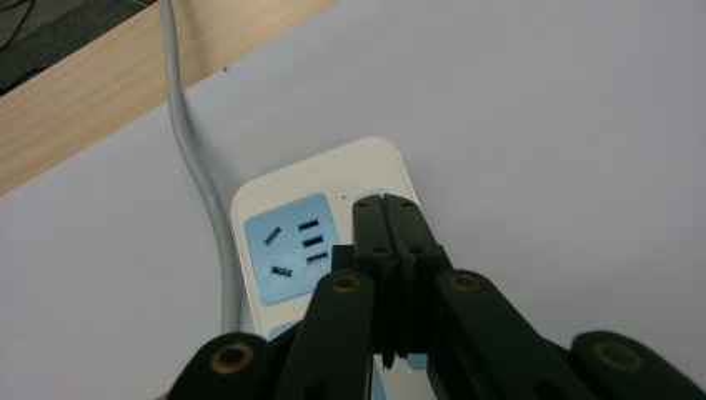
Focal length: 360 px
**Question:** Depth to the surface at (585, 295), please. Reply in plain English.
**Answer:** 5.4 inches or so.

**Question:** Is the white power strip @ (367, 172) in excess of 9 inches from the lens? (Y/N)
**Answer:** N

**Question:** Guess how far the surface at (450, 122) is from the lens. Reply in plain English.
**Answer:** The depth is 6.4 inches.

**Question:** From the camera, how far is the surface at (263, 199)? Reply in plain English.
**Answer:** 5.5 inches from the camera.

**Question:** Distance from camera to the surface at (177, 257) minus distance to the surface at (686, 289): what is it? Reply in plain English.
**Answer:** It's 1.8 inches deeper.

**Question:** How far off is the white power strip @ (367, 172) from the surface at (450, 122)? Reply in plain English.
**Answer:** My estimate is 2.1 inches.

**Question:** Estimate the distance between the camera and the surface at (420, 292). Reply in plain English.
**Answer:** Roughly 3.1 inches from the viewpoint.

